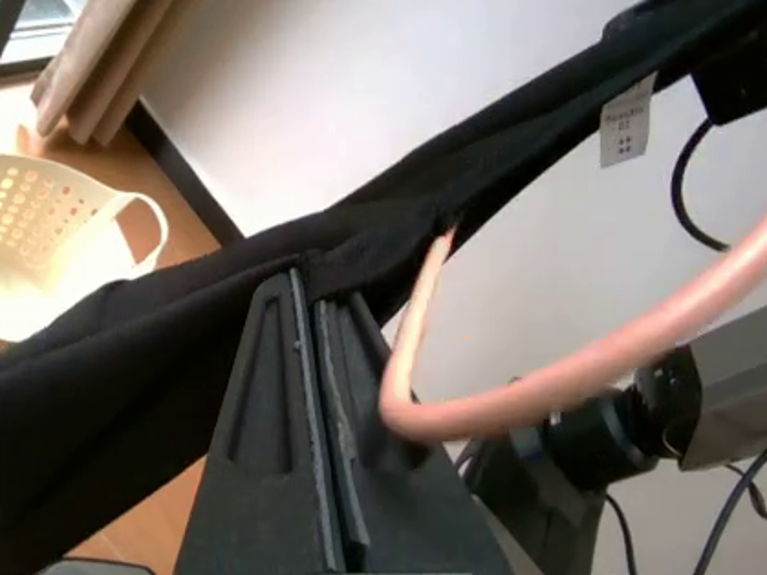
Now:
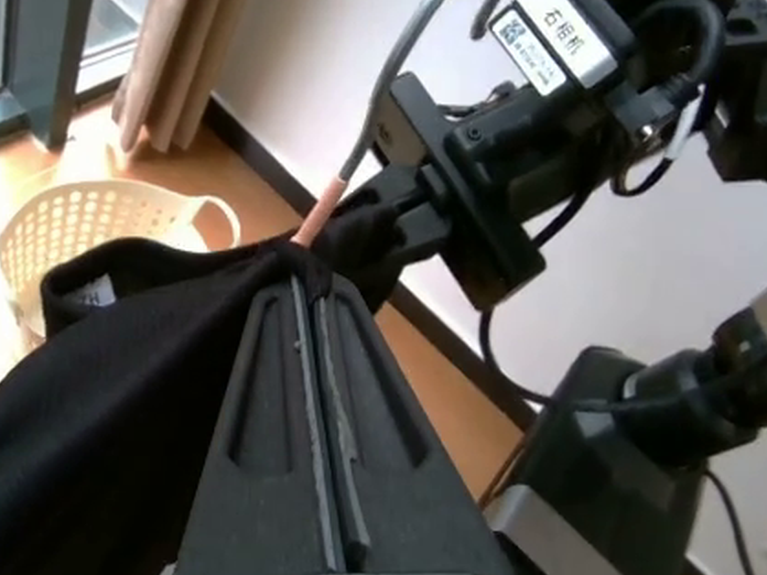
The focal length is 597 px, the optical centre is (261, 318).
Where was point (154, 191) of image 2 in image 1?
[80, 178]
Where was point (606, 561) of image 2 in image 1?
[538, 570]
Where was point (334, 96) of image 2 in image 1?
[263, 121]
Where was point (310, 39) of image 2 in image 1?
[248, 62]
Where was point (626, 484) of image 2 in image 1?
[551, 502]
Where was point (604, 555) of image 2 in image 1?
[536, 565]
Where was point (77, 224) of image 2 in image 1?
out of view
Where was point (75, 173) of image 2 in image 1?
out of view
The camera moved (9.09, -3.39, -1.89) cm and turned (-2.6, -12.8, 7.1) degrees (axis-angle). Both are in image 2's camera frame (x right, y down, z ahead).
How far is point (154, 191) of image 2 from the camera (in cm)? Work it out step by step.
Same point in image 1: (80, 178)
Lens distortion: small
With the camera's turn undone = (80, 178) rotated by (2.6, 12.8, -7.1) degrees = (200, 171)
Parallax in x = 200 - 154 = 46 px
Pixels from centre = 200 - 261 = -61 px
Depth = (focal length · move right - pixels from centre · move ahead) / parallax = (597 · 9.09 - (-61) · (-1.89)) / 46 = (5426.73 - 115.29) / 46 = 5311.44 / 46 = 115.5 cm
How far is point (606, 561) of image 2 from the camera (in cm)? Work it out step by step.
Same point in image 1: (538, 570)
Lens distortion: small
With the camera's turn undone = (538, 570) rotated by (2.6, 12.8, -7.1) degrees = (748, 524)
Parallax in x = 748 - 606 = 142 px
Pixels from centre = 748 - 261 = 487 px
Depth = (focal length · move right - pixels from centre · move ahead) / parallax = (597 · 9.09 - 487 · (-1.89)) / 142 = (5426.73 - (-920.43)) / 142 = 6347.16 / 142 = 44.7 cm
